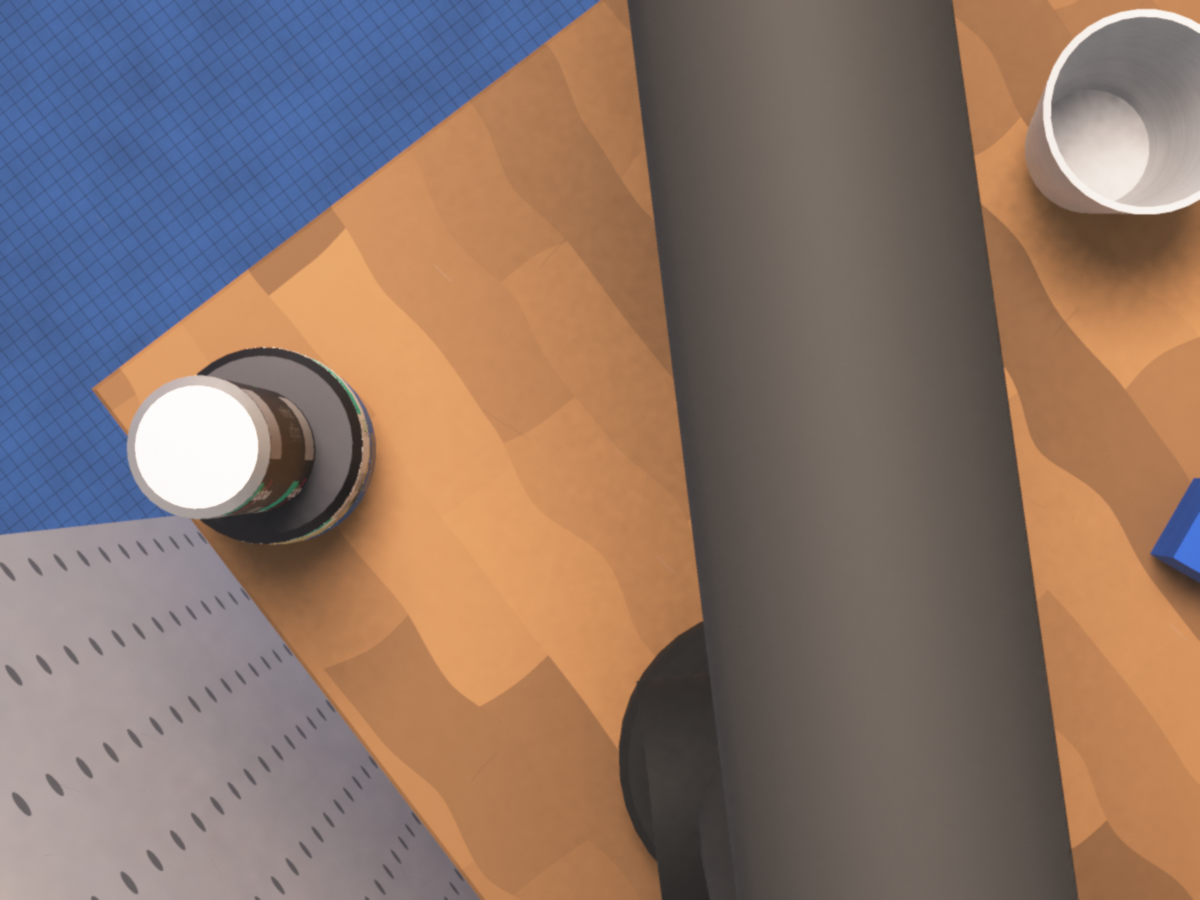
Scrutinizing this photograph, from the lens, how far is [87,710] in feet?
3.853

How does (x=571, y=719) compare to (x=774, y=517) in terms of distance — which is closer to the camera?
(x=774, y=517)

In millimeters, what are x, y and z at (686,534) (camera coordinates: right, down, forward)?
(40, 39, 993)

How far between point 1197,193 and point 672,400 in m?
0.252

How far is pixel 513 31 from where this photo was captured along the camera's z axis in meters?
1.929

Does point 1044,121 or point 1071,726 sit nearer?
point 1044,121

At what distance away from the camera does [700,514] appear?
1.673 ft

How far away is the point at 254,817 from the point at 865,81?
943mm

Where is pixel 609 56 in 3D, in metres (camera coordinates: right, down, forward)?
(0.004, -0.182, 0.995)

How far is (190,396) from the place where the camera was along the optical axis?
0.790 metres

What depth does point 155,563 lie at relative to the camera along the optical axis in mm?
1583

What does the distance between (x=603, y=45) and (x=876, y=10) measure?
0.510 metres

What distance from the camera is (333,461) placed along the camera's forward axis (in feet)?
3.030

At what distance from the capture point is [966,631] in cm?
48.0

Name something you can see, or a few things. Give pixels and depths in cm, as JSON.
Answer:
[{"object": "cup", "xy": [1121, 118], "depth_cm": 99.1}]

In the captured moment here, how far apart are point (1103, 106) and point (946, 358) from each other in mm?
542

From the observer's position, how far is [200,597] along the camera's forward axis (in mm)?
1644

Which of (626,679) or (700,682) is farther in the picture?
(626,679)
